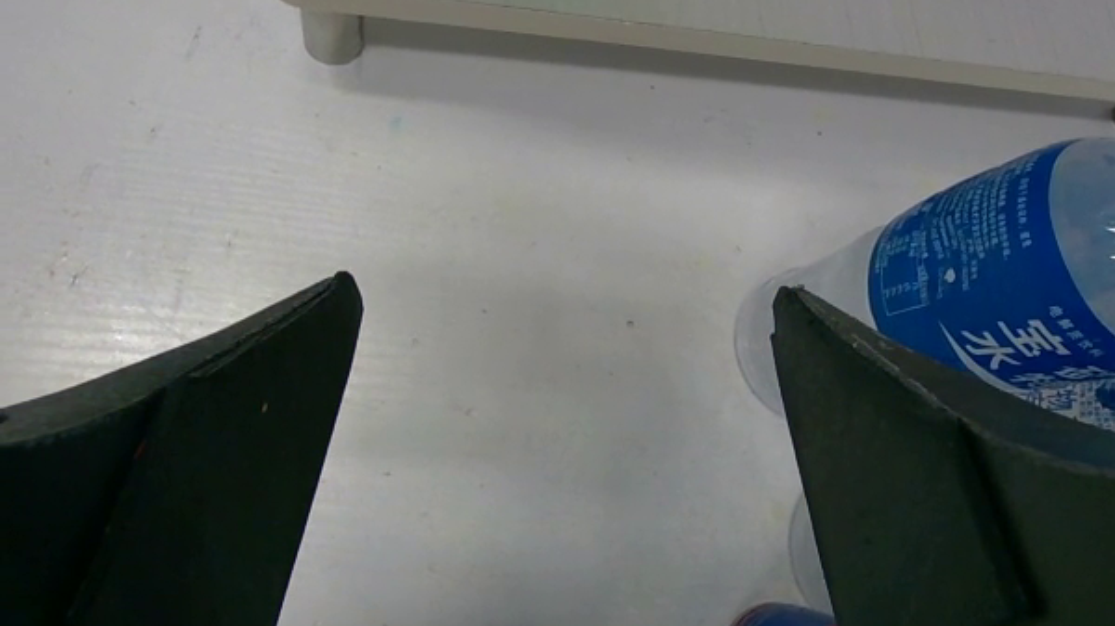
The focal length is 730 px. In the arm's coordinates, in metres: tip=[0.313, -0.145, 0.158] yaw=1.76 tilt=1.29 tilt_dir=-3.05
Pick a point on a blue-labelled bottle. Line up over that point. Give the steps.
Blue-labelled bottle: at (1013, 273)
Spot straight below the gripper: (457, 397)
Error right in the picture ≈ 0.115 m
Error up in the picture ≈ 0.016 m
Picture right, in the arm's axes = (cos(yaw), sin(yaw)) = (cos(1.76), sin(1.76)) = (-0.188, 0.982)
Picture up, in the arm's axes = (-sin(yaw), cos(yaw)) = (-0.982, -0.188)
Move = error right × picture right + error up × picture up = 0.115 × (-0.188, 0.982) + 0.016 × (-0.982, -0.188) = (-0.037, 0.110) m
Goal = tip + move = (0.313, -0.145) + (-0.037, 0.110) = (0.276, -0.035) m
Distance to move = √((-0.037)² + 0.110²) = 0.116 m
Lined up before the move (within 0.02 m)? 0.116 ≥ 0.02, so no
